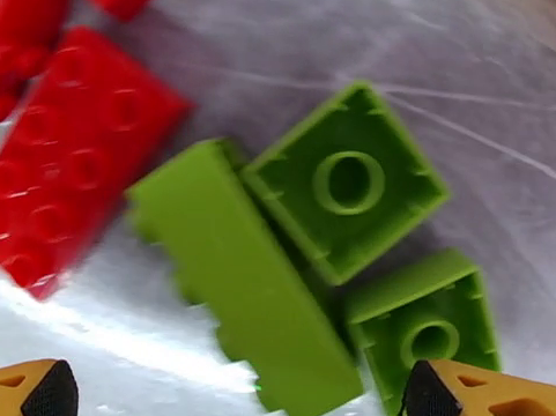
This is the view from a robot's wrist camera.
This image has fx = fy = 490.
- With the green brick at x=193, y=208 as the goal, is the required motion of the green lego at x=424, y=311 to the left or to the right in the image?
= left
- Quick question: up or down in the image to get the gripper closer to the green brick at x=193, y=208?
= up
- If the robot picked up the green lego at x=424, y=311 and carried it over to the green brick at x=193, y=208, would it move up or down in the image?
= up
